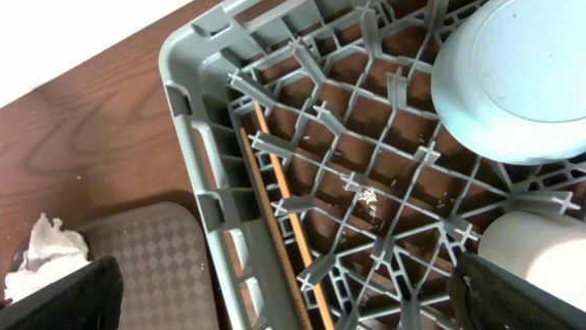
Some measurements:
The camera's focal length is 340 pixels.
Determine whether pixel 241,44 is positioned at a distance of less than 20 cm from the camera. True or false?
False
Which one is more in the foreground, pixel 559,143 or pixel 38,41?
Pixel 559,143
Find the distance between pixel 235,273 and the camera. Round it.
About 25 cm
